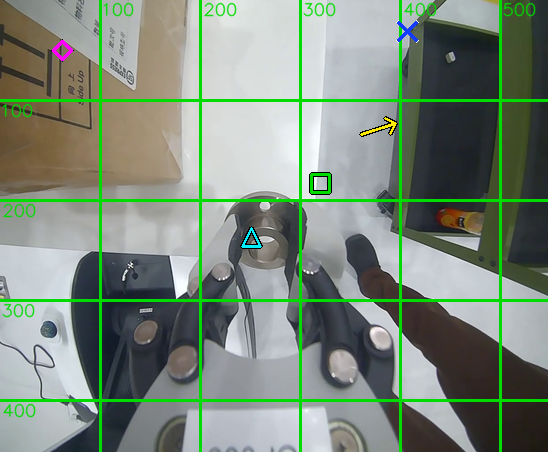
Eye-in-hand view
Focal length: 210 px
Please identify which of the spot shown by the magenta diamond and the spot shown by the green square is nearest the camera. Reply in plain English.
The spot shown by the magenta diamond is nearer the lens.
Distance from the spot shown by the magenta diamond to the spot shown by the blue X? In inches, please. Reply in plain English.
About 41.1 in, straight-line.
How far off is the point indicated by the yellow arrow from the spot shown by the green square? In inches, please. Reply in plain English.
It's about 13.7 in.
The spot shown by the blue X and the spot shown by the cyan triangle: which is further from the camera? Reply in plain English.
The spot shown by the blue X is the farther one.
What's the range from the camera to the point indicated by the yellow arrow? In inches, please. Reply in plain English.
Somewhere near 29.5 in.
